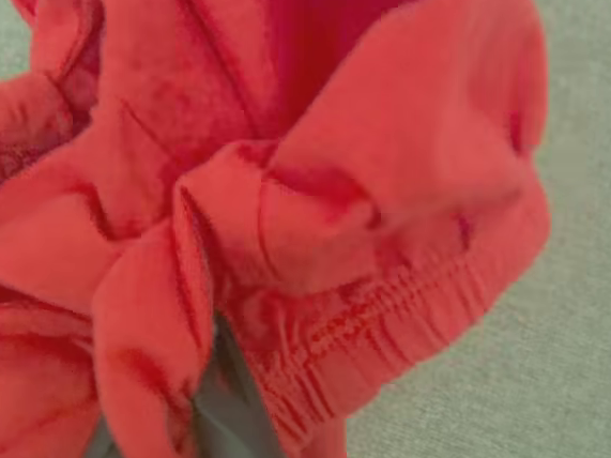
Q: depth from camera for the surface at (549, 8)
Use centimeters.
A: 22.7cm
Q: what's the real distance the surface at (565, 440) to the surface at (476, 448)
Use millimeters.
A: 30mm
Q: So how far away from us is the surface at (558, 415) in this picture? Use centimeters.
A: 18.0cm
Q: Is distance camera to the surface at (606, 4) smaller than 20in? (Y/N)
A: Y
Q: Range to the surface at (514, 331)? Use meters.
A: 0.183m
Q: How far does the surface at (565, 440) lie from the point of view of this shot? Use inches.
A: 7.0in
